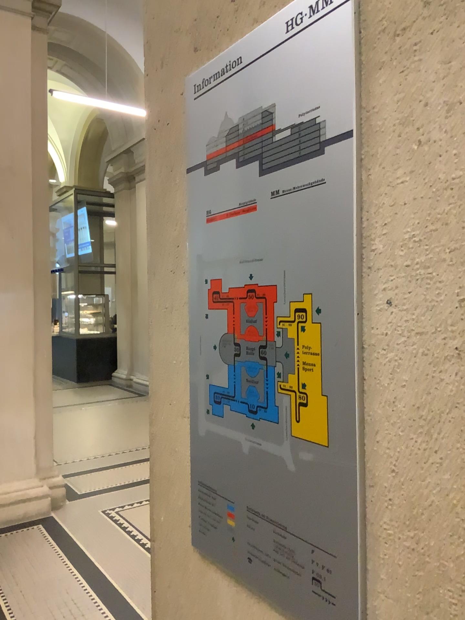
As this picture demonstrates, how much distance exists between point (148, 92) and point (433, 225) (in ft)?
2.66

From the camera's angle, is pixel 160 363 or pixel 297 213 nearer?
pixel 297 213

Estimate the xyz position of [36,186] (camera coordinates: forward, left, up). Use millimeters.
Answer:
(4102, 1550, 927)

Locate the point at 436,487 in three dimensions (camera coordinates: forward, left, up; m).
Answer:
(0.58, -0.23, -0.21)

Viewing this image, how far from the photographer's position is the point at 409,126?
0.60 m

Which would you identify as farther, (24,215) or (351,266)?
(24,215)

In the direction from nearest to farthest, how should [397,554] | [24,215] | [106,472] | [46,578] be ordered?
1. [397,554]
2. [46,578]
3. [24,215]
4. [106,472]

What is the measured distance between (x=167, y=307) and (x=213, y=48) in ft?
1.67

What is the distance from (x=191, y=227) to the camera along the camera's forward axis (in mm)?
984

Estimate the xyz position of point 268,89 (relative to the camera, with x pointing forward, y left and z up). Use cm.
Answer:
(79, -6, 33)

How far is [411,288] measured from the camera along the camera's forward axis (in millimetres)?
600

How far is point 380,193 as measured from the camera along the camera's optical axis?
636 millimetres

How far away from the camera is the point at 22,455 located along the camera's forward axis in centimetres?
407

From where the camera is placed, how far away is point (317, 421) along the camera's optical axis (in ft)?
2.34

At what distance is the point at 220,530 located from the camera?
3.02 ft

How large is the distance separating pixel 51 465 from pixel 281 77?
4162 mm

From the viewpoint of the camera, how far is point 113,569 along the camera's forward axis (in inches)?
125

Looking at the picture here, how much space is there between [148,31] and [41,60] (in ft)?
11.8

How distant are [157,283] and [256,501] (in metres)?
0.51

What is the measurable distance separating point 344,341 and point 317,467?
0.18 m

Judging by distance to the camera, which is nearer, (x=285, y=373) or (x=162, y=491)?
(x=285, y=373)

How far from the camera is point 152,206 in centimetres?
114

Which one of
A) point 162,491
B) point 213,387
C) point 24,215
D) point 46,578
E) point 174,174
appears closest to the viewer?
point 213,387
